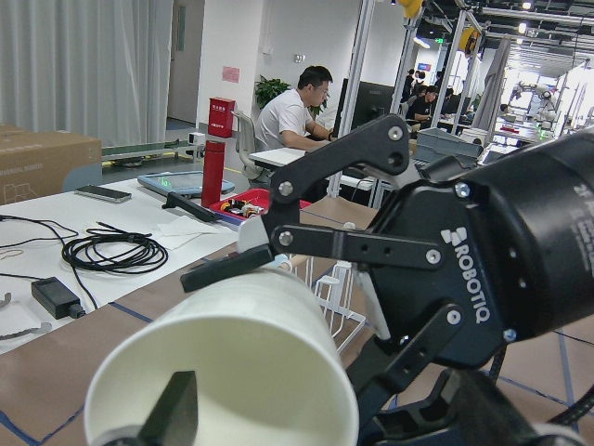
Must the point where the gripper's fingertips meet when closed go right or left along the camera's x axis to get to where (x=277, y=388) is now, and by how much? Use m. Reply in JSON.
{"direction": "left", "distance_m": 0.021}

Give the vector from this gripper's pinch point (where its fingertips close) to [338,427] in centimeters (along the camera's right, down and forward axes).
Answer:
(0.1, 1.1, -1.6)

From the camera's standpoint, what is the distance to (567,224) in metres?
0.15

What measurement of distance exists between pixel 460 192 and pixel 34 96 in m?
3.93

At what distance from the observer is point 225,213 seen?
1.33m

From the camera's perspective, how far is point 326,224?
49.22 inches

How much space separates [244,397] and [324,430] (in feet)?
0.13

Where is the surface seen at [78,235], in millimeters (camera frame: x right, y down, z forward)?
(-563, 27, 1096)

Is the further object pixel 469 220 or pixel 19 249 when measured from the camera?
pixel 19 249

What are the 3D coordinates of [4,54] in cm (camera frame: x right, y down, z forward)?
(-211.8, -122.2, 306.9)

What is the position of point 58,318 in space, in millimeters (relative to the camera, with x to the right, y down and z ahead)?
(-435, 168, 774)

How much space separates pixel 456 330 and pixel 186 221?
3.902ft

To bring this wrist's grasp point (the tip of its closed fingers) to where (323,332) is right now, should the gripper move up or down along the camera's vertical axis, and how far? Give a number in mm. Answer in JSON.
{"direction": "up", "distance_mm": 21}

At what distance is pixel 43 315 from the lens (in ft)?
2.56

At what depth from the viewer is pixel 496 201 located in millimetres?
163

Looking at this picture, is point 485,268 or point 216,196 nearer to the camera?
point 485,268

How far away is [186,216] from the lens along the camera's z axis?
1.33 meters

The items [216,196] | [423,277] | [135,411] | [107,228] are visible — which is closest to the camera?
[135,411]

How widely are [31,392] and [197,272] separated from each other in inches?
19.42

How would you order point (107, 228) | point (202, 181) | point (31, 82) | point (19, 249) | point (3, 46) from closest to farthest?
point (19, 249) → point (107, 228) → point (202, 181) → point (3, 46) → point (31, 82)

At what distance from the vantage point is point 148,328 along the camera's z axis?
0.421 ft

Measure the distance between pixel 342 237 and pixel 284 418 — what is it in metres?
0.07

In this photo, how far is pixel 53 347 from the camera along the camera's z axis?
0.60 metres

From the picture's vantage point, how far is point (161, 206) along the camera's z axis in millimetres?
1372

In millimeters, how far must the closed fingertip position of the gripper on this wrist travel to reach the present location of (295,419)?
22

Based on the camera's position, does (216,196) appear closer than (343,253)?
No

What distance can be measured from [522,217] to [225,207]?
1.26m
